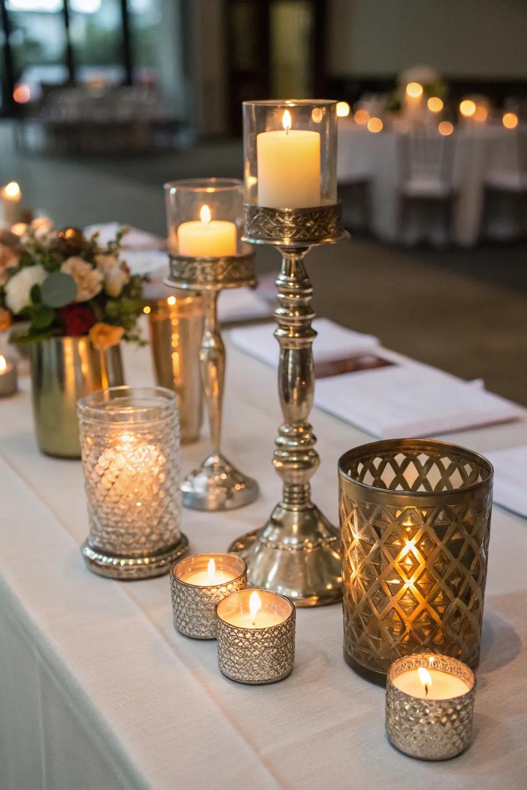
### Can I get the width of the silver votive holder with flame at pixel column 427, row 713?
About 65 mm

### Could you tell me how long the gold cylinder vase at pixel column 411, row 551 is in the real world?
About 195 mm

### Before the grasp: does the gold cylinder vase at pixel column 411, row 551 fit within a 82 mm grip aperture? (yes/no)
No

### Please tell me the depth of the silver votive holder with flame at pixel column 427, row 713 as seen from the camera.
About 1047 mm

